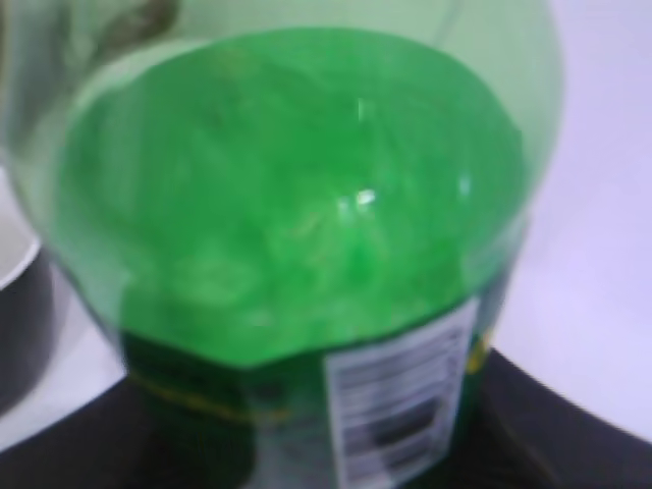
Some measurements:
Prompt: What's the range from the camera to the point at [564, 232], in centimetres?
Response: Somewhere near 36.4 centimetres.

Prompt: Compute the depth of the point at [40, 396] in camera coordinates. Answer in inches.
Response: That's 8.7 inches.

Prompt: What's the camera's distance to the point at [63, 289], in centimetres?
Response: The point at [63, 289] sits about 25.6 centimetres away.

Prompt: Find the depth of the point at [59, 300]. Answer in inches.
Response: That's 9.9 inches.

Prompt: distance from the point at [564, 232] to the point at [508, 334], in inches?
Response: The distance is about 3.5 inches.

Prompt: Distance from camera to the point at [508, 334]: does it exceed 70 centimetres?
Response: No

